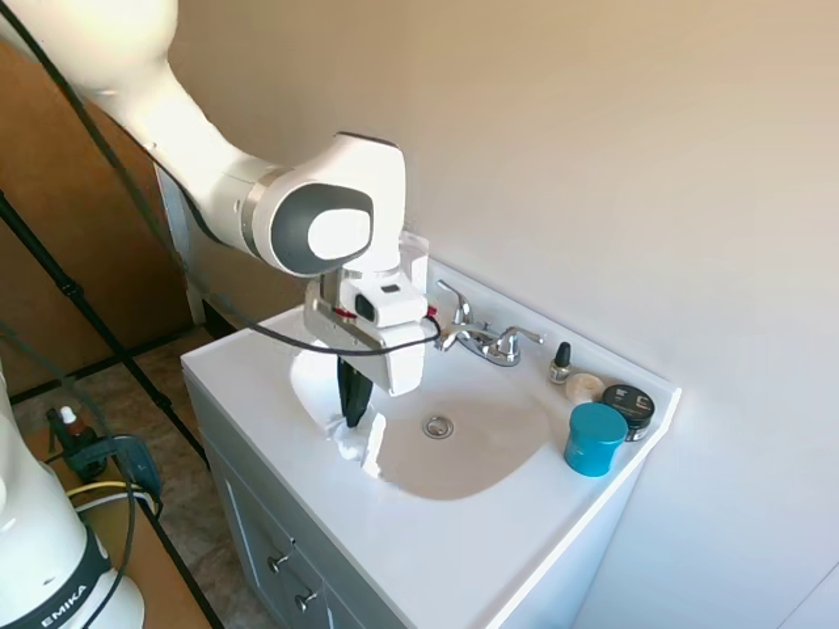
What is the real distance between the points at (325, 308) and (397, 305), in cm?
14.1
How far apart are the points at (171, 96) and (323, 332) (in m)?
0.307
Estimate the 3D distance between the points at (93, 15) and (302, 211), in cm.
18.9
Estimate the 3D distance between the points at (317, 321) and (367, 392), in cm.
10.9
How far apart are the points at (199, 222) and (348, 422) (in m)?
0.295
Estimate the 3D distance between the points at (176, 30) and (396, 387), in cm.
35.7
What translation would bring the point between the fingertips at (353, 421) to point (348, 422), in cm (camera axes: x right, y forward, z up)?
-0.5, -1.1, 0.1
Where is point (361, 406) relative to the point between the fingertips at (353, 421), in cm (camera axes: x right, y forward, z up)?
1.2, -1.9, 2.2
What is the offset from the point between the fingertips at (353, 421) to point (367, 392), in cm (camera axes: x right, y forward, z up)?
2.1, -2.7, 4.1
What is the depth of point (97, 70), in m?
0.305
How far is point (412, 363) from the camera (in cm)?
54.0
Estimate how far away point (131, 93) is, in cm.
36.2
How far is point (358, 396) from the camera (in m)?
0.625
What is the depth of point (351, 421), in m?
0.644
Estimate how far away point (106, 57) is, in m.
0.300
